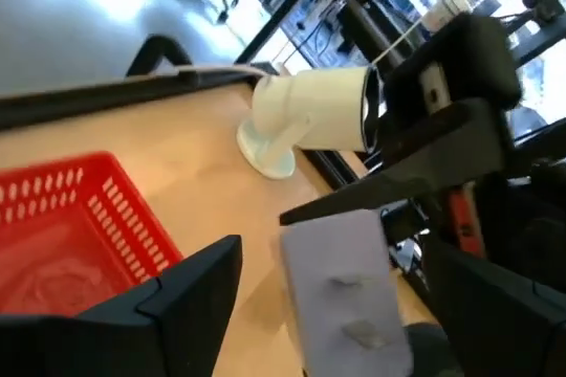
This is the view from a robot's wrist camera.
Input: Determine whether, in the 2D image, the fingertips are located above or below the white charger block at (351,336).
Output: above
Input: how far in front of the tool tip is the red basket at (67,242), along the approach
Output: ~13.1 cm
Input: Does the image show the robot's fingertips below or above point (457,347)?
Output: above
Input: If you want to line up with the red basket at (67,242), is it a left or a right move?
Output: left
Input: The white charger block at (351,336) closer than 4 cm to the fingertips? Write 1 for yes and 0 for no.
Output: 1
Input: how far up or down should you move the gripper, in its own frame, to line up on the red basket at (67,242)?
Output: down: 6.9 cm
